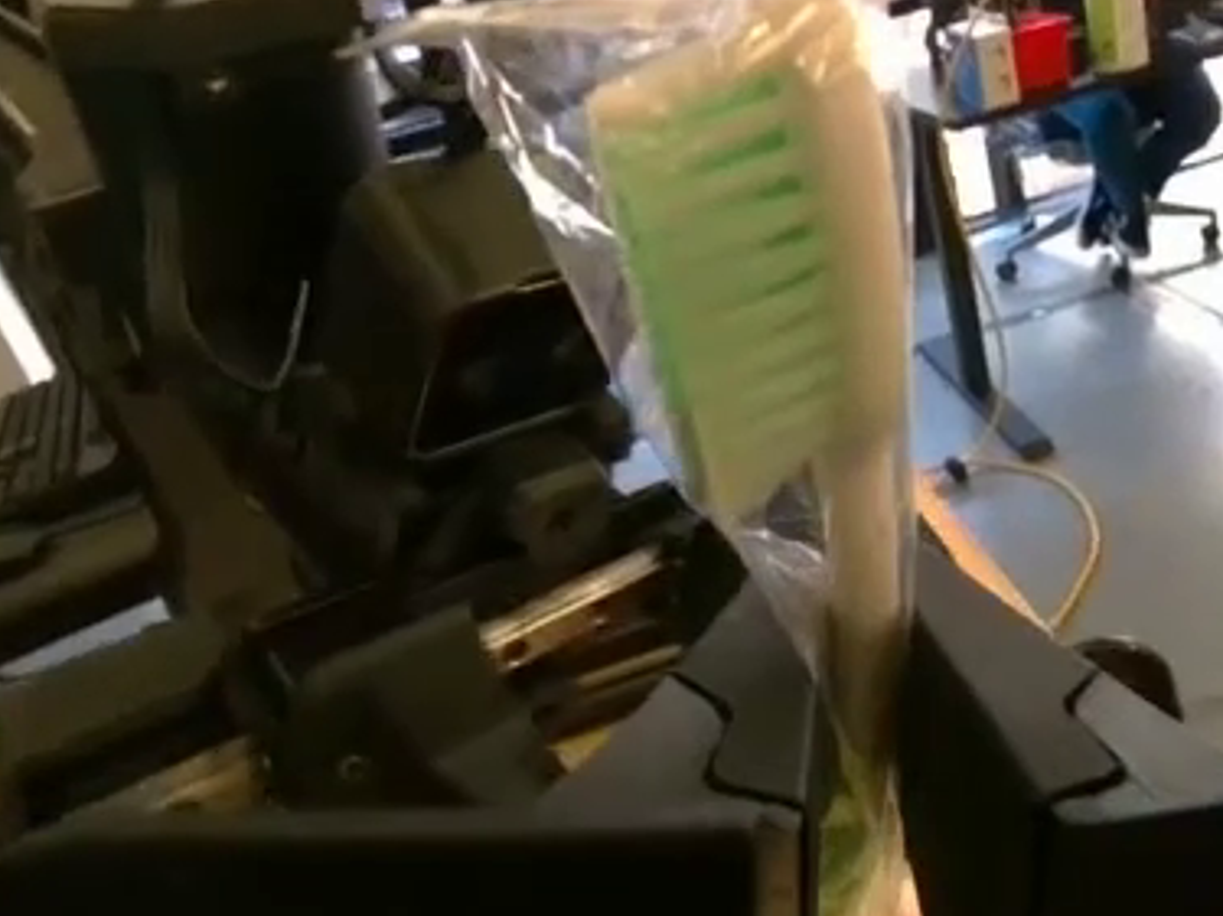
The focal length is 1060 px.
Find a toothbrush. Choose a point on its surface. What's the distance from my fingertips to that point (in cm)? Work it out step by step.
Where the fingertips would meet: pixel (862, 577), depth: about 10.9 cm
Toothbrush: pixel (735, 132), depth: about 6.9 cm
Ahead = object depth - fingertip depth = 6.9 - 10.9 = -4.0 cm
Right of the fingertips: about -1.2 cm
Down from the fingertips: about -3.6 cm
Total distance = sqrt(ahead^2 + right^2 + down^2) = sqrt((-4.0)^2 + (-1.2)^2 + (-3.6)^2) = 5.5 cm
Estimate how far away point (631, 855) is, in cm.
3.4
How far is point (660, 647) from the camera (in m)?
0.231
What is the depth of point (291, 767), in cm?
17.0
